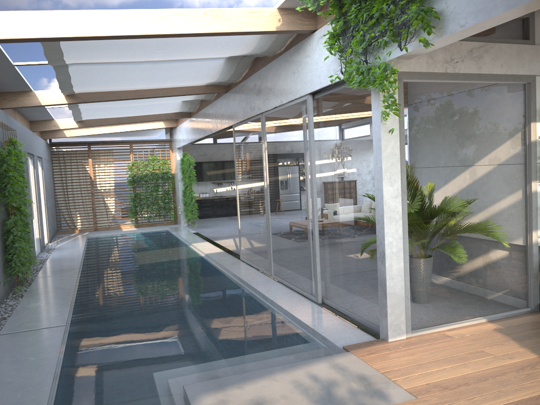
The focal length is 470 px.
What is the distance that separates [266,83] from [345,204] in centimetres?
284

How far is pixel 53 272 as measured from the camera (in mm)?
9146

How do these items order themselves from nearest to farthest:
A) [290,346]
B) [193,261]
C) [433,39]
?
[433,39]
[290,346]
[193,261]

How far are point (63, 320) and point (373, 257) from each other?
3.97m

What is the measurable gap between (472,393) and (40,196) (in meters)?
12.5

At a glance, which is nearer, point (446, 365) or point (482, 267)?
point (446, 365)

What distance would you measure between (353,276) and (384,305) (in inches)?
30.7

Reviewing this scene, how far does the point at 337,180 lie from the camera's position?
220 inches

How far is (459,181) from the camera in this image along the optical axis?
492 cm

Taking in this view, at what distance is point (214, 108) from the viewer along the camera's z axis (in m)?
10.7

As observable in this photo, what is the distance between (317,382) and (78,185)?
1483 centimetres

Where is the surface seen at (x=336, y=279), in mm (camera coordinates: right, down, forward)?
(823, 955, 5818)

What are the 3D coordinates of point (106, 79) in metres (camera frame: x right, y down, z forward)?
(-2.67, -2.01, 7.62)

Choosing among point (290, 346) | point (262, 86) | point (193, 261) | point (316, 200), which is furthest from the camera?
point (193, 261)

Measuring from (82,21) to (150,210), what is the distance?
12377mm

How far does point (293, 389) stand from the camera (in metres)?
3.75

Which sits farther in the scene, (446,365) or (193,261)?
(193,261)

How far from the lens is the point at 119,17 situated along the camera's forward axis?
487 cm

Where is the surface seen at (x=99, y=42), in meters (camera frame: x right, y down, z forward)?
(-2.02, -1.90, 5.55)

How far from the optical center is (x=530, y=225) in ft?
17.3

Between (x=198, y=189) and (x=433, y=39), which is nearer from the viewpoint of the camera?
(x=433, y=39)

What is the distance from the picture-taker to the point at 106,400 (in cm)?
391

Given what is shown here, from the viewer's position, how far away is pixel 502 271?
5.18 metres
